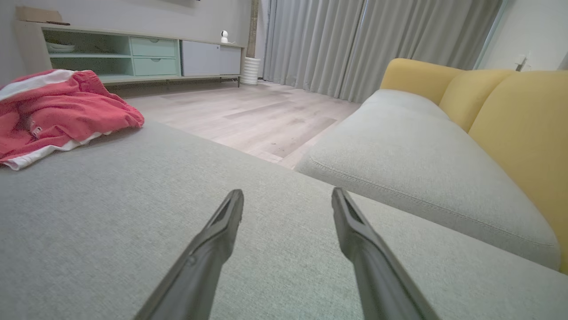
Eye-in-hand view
How much farther from the viewer is the surface at x=349, y=91 than the surface at x=175, y=44? (Unit: m) Just the number.
=> 1.46
Estimate the distance between the camera and the garment near x=58, y=111. (Unit: m) Just the number.
=> 0.29
Given 1 m, is the surface at x=125, y=35 nearer the camera than that? Yes or no?
=> No.
How far away does the surface at x=491, y=57 sit from the point where this was shot? (Unit: m) Just the number.
=> 2.11
Of the surface at x=319, y=18 and the surface at x=290, y=226, which sits deeper in the scene?
=> surface at x=319, y=18
